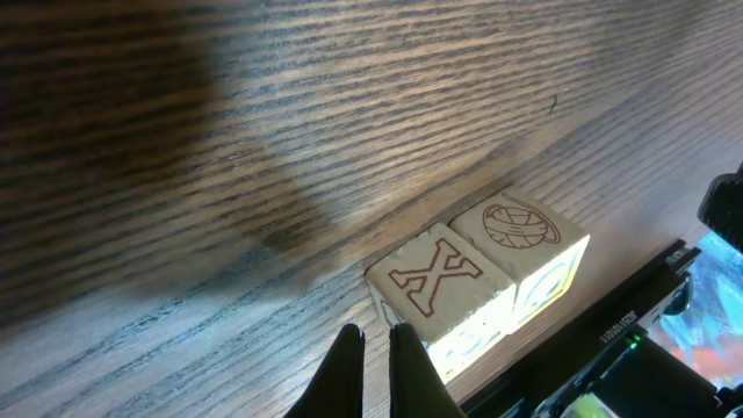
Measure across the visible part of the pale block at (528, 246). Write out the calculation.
True span ≈ 4.0 cm
Opposite edges: (497, 194), (558, 297)
Span in pixels = √((558 − 497)² + (297 − 194)²) = 120 px
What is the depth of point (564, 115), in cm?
12.5
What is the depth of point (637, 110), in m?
0.155
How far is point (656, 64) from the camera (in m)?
0.142
